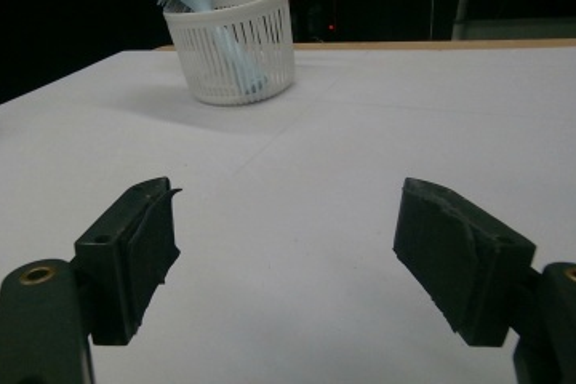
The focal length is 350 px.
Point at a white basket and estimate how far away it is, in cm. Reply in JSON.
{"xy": [232, 40], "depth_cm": 32.1}
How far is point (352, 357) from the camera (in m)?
0.14
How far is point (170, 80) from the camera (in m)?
0.48
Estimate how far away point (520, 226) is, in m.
0.18
